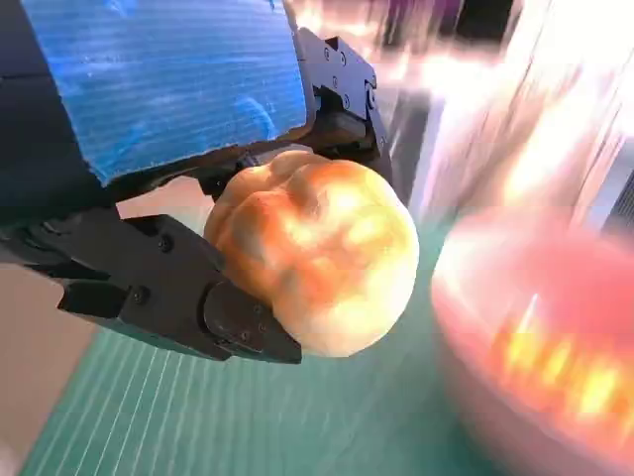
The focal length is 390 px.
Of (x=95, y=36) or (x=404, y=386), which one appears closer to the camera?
(x=95, y=36)

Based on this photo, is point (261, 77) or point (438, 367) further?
point (438, 367)

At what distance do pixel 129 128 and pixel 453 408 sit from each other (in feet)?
1.015

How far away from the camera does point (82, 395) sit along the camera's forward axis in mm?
266

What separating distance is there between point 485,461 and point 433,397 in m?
0.056

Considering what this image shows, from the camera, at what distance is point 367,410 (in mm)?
284

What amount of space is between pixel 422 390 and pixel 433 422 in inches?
1.20

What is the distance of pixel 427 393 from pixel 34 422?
0.274 meters

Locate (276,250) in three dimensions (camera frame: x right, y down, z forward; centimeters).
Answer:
(-1.1, 0.3, 10.6)

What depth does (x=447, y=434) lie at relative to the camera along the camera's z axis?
27.4cm

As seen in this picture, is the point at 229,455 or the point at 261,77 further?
the point at 229,455

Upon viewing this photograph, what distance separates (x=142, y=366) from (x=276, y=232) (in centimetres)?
24.5

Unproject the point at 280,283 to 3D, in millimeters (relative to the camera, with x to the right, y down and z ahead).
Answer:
(-9, 11, 105)

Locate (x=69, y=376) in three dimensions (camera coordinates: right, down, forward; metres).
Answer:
(-0.178, 0.098, 0.279)

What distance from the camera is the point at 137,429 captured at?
0.249 meters

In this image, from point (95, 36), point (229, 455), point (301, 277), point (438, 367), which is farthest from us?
point (438, 367)

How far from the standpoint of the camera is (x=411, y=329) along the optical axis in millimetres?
373

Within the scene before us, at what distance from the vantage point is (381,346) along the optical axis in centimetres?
34.7

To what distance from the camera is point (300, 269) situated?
0.346ft

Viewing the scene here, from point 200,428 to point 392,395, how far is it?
5.62 inches

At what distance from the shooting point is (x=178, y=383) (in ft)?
0.934

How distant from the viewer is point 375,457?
0.826ft

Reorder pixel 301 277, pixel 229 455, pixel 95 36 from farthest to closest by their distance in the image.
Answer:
pixel 229 455 > pixel 301 277 > pixel 95 36
